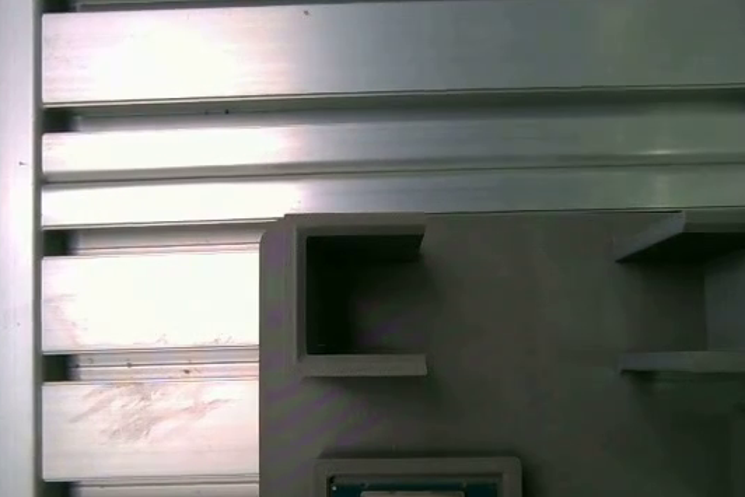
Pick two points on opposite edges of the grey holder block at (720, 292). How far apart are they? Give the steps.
True span ≈ 3.8 cm
Opposite edges: (719, 212), (722, 372)
Span in pixels = √((722 − 719)² + (372 − 212)²) = 160 px
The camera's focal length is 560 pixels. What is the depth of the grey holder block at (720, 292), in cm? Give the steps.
Depth = focal length × true span ÷ span in pixels = 560 × 3.8 ÷ 160 = 13.3 cm
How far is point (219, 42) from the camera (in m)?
0.18
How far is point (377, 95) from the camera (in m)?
0.18
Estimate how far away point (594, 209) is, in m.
0.18
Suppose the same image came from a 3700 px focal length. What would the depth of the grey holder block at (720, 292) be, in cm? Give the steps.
Depth = focal length × true span ÷ span in pixels = 3700 × 3.8 ÷ 160 = 87.9 cm
